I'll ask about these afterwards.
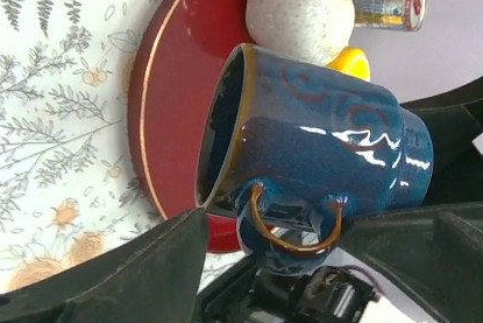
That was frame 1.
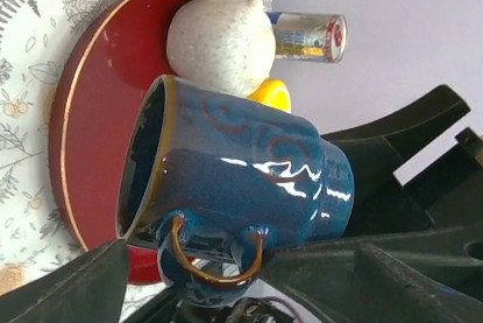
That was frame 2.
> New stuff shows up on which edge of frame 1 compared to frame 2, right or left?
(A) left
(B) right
A
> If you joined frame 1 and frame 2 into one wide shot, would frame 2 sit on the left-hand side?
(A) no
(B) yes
A
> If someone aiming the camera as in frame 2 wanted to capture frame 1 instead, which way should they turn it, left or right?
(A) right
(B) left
B
